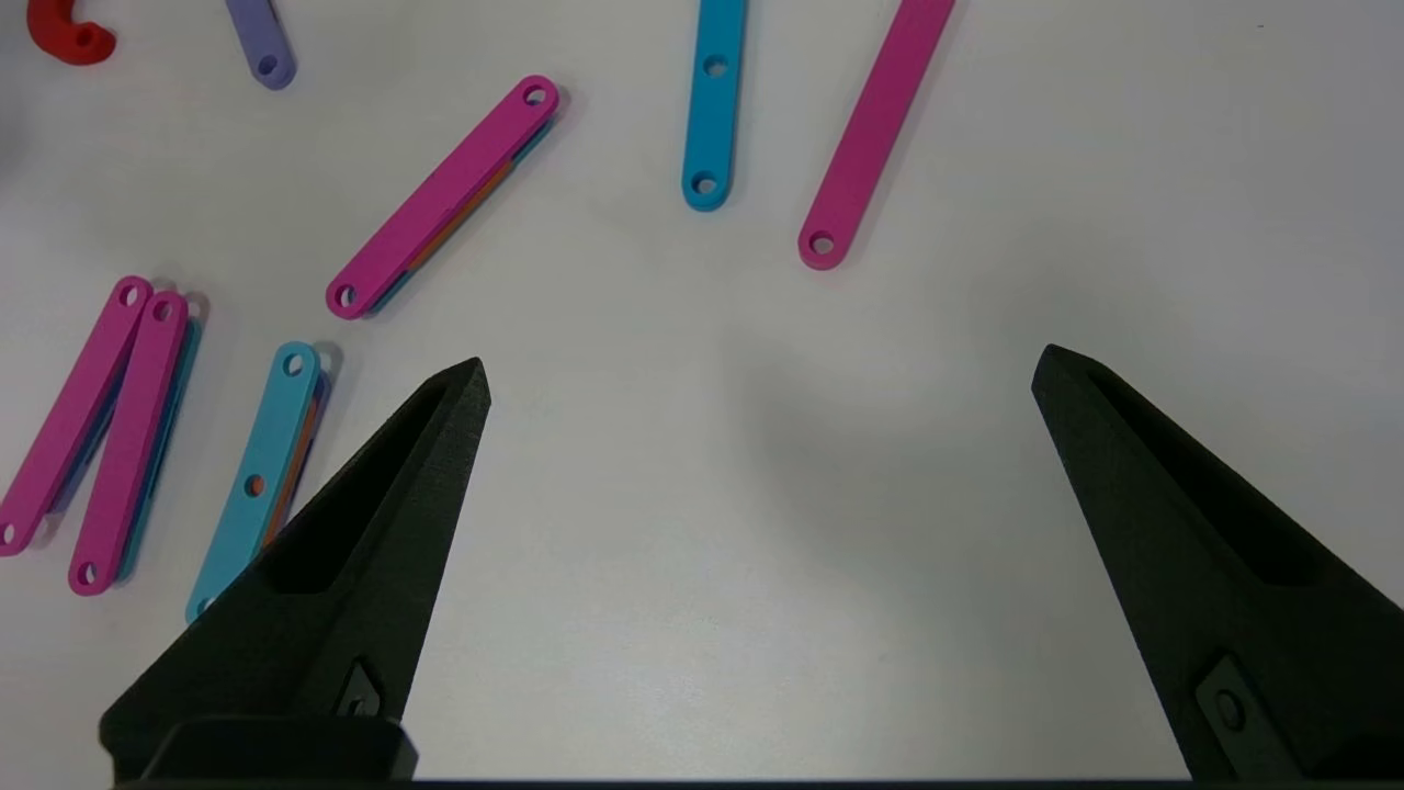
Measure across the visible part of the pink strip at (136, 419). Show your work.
Real span: about 12.9 cm
Edge pixels: (88, 595), (173, 290)
Span in the image = sqrt((173 - 88)^2 + (595 - 290)^2) = 317 px
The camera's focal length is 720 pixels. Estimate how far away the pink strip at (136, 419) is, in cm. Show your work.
Depth = focal length * real span / span in the image = 720 * 12.9 / 317 = 29.3 cm
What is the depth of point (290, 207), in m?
0.32
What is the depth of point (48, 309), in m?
0.33
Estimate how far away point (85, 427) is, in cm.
30.3
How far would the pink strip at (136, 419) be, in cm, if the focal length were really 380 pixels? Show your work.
Depth = focal length * real span / span in the image = 380 * 12.9 / 317 = 15.5 cm
